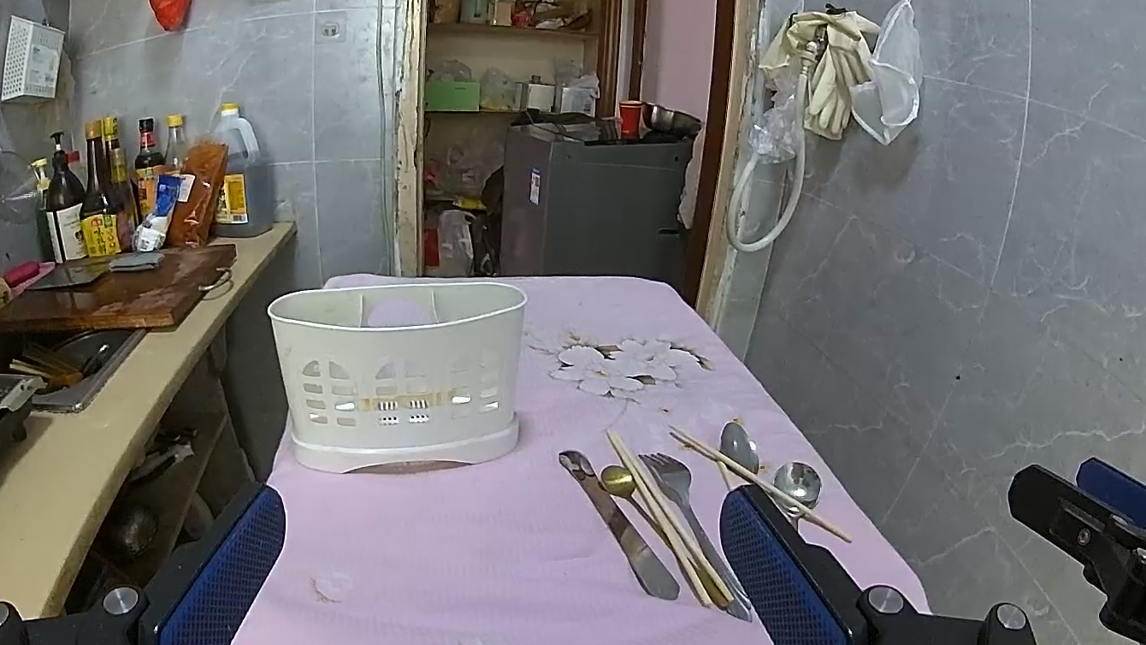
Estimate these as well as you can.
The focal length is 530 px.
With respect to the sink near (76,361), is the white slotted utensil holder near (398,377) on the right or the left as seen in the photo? right
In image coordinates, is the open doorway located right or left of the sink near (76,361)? right
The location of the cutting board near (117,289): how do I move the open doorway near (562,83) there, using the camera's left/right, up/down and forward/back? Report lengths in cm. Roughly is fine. left: 79, down: 103, back: 148
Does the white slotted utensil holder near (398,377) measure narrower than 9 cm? no
